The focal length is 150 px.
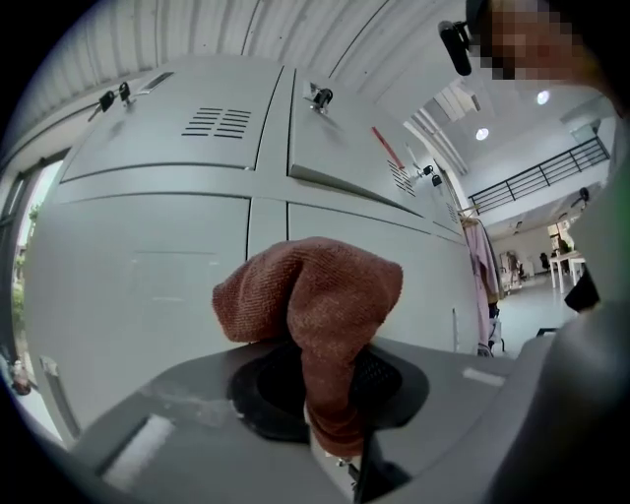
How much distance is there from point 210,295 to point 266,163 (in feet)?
0.41

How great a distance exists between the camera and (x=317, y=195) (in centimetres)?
14.4

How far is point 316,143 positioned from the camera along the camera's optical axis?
0.16 metres

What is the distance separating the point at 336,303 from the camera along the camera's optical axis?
6.6 centimetres

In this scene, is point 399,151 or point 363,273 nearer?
point 363,273

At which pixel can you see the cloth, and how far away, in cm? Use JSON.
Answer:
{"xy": [320, 296], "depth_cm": 6.9}

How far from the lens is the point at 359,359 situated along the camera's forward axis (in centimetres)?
6.9

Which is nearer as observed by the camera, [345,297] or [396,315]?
[345,297]

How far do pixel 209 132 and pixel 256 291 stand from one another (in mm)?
168

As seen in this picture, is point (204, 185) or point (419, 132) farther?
point (419, 132)

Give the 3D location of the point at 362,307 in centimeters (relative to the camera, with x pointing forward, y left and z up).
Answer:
(6.7, -2.1, -2.5)

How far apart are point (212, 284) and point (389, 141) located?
16.13 inches

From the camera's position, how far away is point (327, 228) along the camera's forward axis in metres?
0.14

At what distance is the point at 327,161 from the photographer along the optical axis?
156 mm

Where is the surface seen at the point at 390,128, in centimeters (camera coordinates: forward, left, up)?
(31.3, -20.1, 34.8)

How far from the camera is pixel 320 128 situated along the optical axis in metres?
0.17

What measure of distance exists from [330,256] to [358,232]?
9.5 centimetres

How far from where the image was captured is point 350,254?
7.7 centimetres
